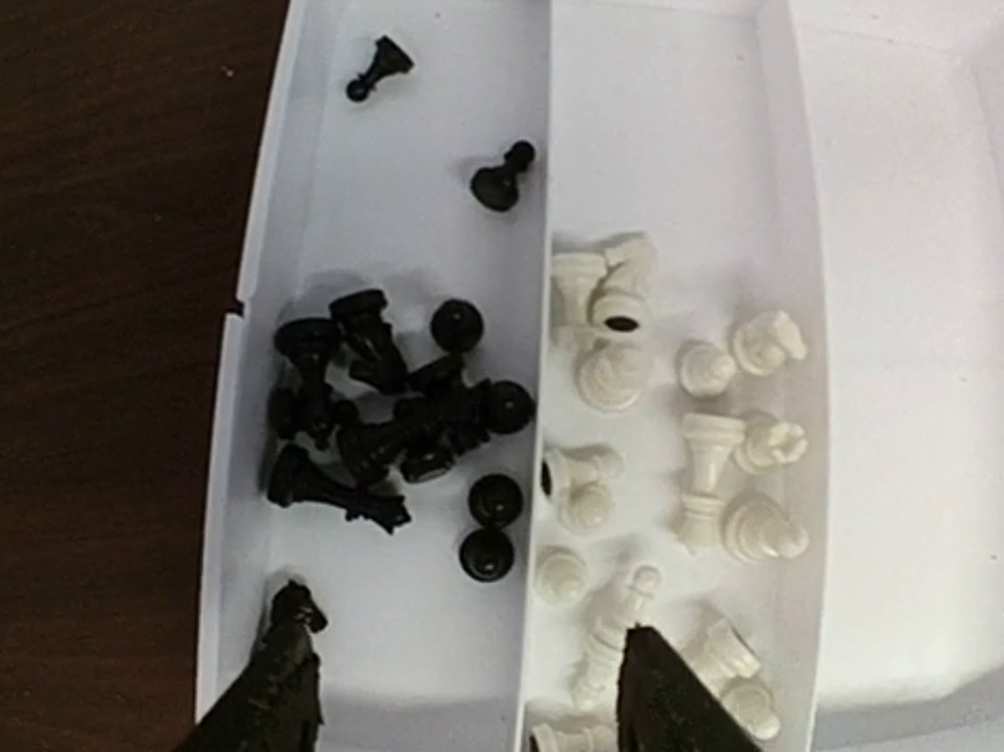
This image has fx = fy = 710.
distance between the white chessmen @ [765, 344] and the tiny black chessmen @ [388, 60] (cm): 15
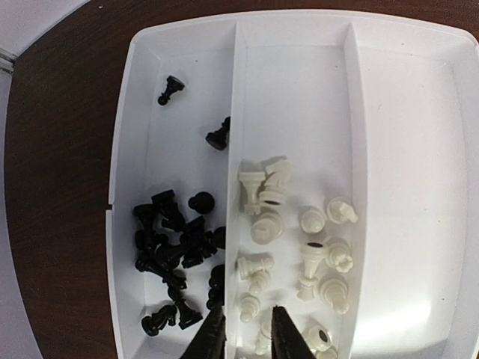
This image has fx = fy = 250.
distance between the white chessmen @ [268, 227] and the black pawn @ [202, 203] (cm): 5
